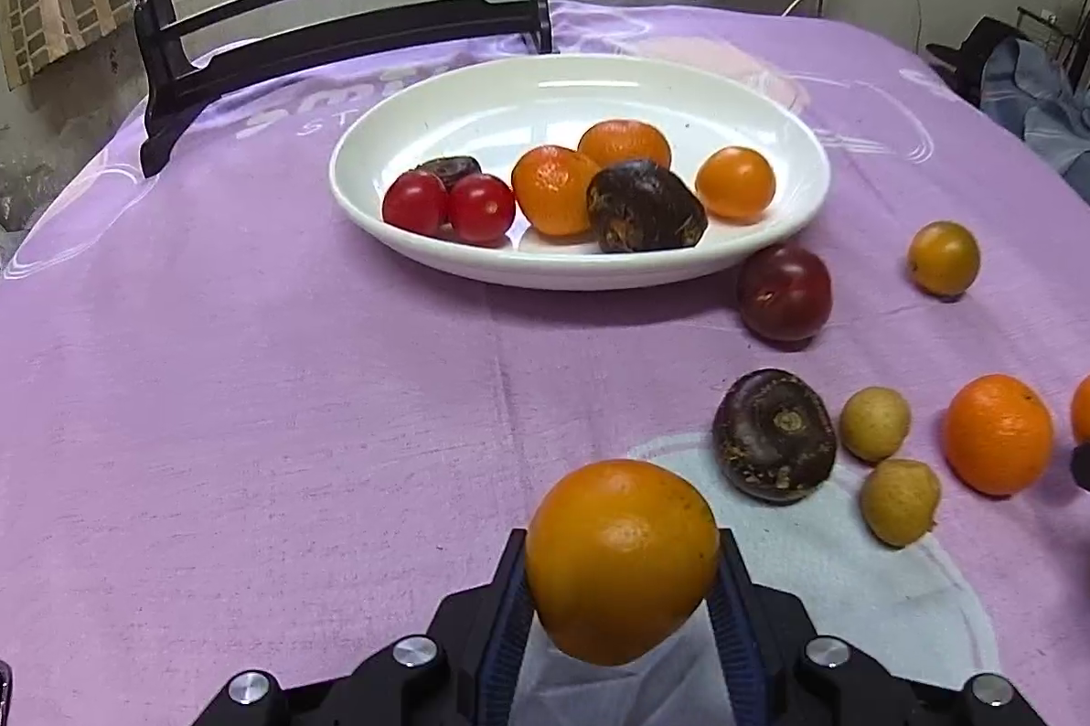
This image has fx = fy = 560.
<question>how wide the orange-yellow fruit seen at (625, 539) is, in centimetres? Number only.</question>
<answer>3.8</answer>
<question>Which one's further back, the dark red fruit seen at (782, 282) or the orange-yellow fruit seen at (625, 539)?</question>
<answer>dark red fruit</answer>
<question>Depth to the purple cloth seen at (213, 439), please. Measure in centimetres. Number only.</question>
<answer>17.2</answer>
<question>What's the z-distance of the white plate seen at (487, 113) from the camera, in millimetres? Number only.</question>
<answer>317</answer>
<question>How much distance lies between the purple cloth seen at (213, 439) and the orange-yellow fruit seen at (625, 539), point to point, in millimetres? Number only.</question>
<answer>173</answer>
